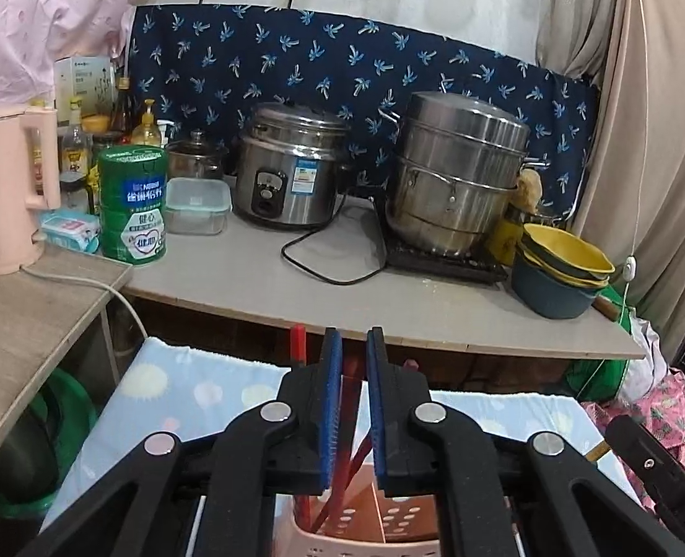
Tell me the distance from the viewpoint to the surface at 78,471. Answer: 10.9 in
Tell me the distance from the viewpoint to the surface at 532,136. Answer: 37.9 in
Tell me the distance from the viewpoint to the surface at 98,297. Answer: 17.8 in
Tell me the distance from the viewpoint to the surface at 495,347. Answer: 24.1 in
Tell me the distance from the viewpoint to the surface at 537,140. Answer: 37.7 in
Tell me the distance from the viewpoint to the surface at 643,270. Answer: 40.6 in
